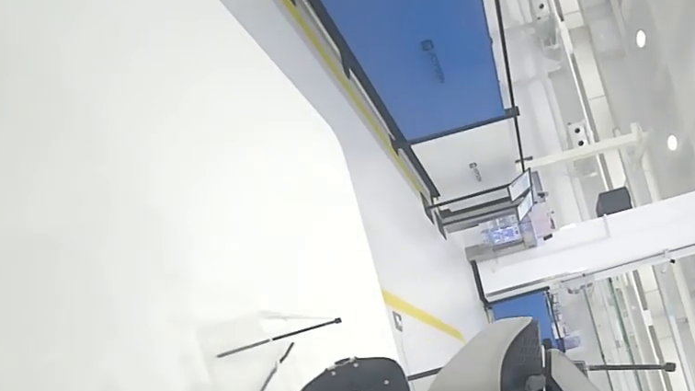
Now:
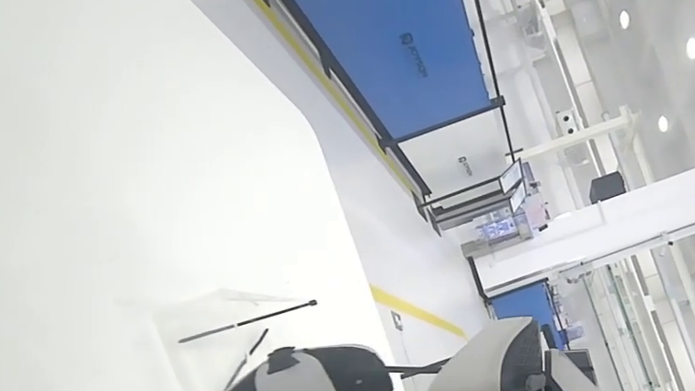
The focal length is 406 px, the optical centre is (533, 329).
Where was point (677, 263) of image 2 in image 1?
[677, 281]
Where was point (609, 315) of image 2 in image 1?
[607, 327]
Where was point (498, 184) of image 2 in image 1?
[507, 191]
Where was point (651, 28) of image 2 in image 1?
[666, 48]
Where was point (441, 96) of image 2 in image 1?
[457, 102]
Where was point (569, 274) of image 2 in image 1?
[570, 284]
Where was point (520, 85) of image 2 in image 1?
[534, 94]
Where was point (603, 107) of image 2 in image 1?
[615, 122]
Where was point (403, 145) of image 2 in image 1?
[415, 148]
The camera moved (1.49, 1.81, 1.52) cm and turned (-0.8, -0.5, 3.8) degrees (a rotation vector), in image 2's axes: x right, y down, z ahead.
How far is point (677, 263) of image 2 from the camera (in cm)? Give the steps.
Same point in image 1: (677, 281)
Lens distortion: small
Without the rotation = (677, 281) rotated by (0.8, 0.5, -3.8) degrees = (678, 265)
Parallax in y = 265 - 263 = 2 px, too small to triangulate
Depth by eye: about 412.8 cm
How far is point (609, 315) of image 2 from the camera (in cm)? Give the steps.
Same point in image 1: (607, 327)
Lens distortion: small
Without the rotation = (607, 327) rotated by (0.8, 0.5, -3.8) degrees = (610, 316)
Parallax in x = 610 - 609 = 1 px, too small to triangulate
Depth by eye: about 449.8 cm
